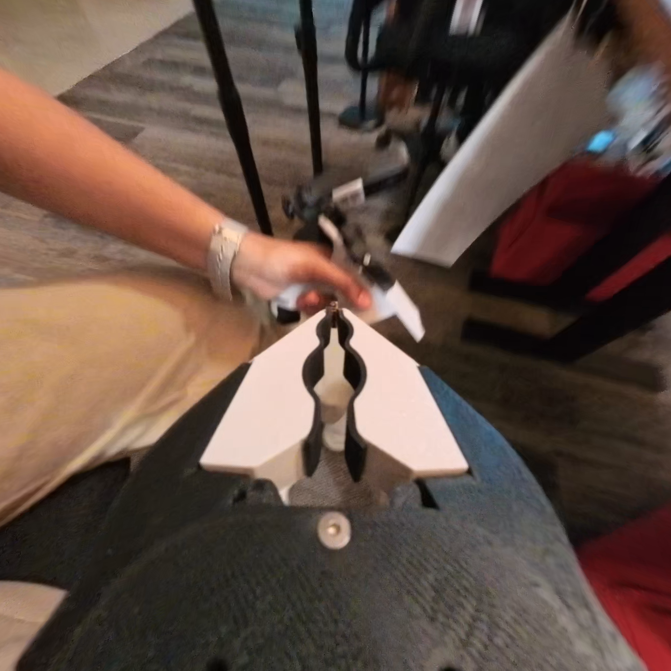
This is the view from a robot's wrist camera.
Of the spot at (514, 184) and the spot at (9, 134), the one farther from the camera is the spot at (514, 184).
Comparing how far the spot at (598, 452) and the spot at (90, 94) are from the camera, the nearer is the spot at (598, 452).
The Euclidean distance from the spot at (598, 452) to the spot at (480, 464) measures 99.3 centimetres.
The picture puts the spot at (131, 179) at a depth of 23.5 centimetres.
